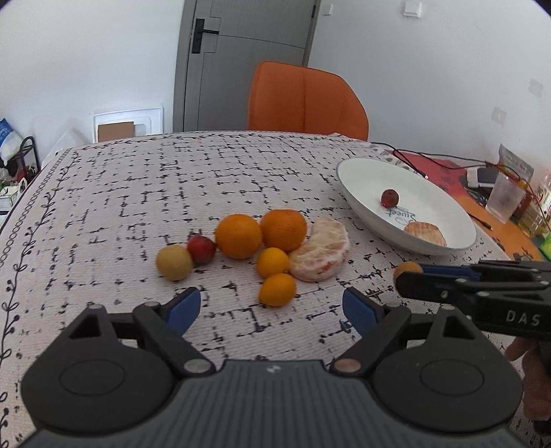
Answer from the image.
To get the white plate located at (364, 179) centred in the shot as soon as possible, should the camera turn left or right?
[A] left [B] right
B

Suppose the right side of the image were blacked out. Would the part of the white plate located at (364, 179) be hidden?
[A] yes [B] no
A

